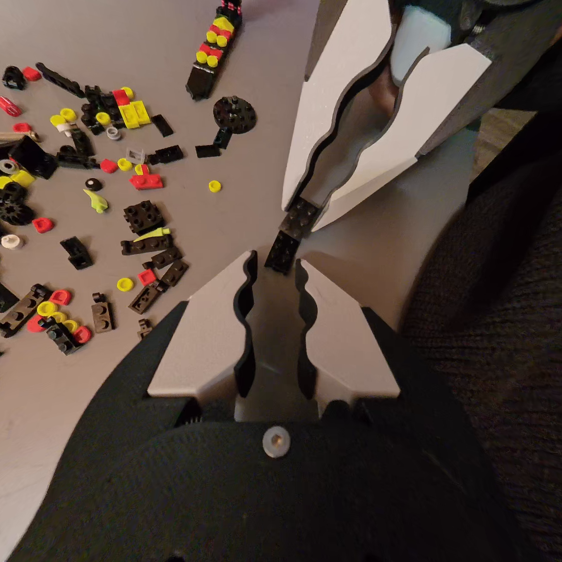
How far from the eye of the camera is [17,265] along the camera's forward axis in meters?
0.13

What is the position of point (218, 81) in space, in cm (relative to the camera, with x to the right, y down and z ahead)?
(-5.0, -15.9, 18.8)

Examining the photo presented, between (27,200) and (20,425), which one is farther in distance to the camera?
(27,200)

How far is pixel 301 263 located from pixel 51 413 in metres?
0.15

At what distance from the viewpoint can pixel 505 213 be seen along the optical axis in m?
0.17

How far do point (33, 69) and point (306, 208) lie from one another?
0.20 meters

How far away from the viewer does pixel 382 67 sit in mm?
113

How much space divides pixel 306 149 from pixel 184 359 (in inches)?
4.65

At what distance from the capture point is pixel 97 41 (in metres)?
0.18

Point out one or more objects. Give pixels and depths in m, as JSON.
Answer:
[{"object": "dark ribbed knit sleeve", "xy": [486, 334], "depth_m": 0.119}, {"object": "grey worktop", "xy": [258, 170], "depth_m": 0.175}]

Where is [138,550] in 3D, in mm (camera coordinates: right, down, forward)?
(-23, 42, 37)

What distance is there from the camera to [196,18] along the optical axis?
0.20 m

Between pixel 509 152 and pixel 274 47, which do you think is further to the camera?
pixel 509 152

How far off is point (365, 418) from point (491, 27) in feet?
0.50

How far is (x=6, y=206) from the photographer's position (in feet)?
0.42

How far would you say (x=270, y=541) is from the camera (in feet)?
0.12

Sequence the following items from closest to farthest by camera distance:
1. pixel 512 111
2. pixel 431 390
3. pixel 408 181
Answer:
pixel 431 390, pixel 408 181, pixel 512 111

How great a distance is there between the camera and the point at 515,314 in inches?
4.55
